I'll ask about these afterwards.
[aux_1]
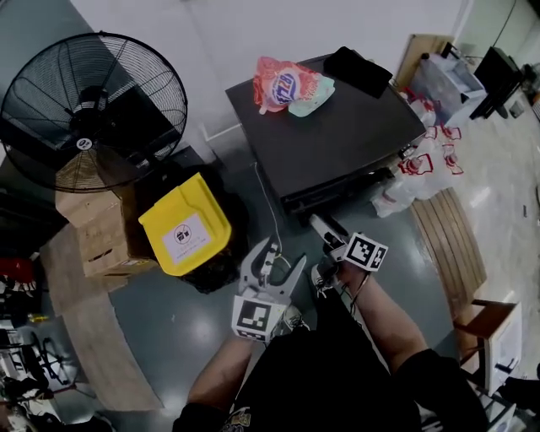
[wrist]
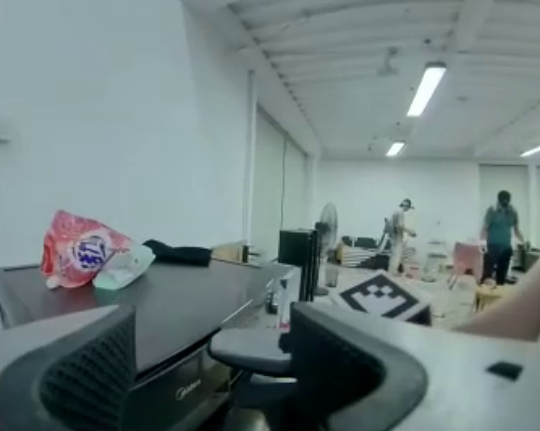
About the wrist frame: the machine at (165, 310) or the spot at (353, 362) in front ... the spot at (353, 362)
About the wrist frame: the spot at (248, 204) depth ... 2.31 m
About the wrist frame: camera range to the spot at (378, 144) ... 4.69 m
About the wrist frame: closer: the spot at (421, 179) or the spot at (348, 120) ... the spot at (348, 120)
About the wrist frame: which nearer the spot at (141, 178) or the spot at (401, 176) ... the spot at (141, 178)
